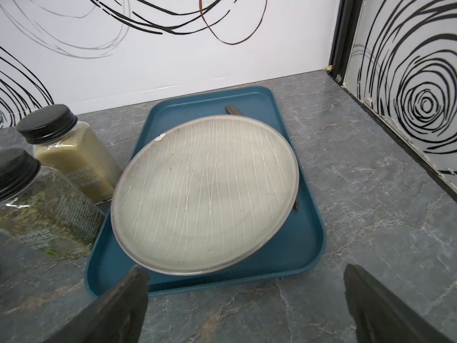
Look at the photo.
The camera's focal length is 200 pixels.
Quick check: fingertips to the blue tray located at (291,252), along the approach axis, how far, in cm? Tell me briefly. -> About 6.9 cm, forward only.
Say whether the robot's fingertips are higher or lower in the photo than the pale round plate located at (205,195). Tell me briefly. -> In the photo, the robot's fingertips appear lower than the pale round plate located at (205,195).
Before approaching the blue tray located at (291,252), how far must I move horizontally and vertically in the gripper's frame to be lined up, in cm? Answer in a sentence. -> The sideways and vertical offset from the gripper's axis to the blue tray located at (291,252) is 4.0 cm to the right and 6.5 cm down.
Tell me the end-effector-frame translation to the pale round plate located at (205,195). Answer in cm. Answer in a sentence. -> Move the gripper 4.9 cm to the left, 4.7 cm down and 12.4 cm forward.
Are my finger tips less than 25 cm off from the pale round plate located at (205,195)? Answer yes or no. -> Yes.
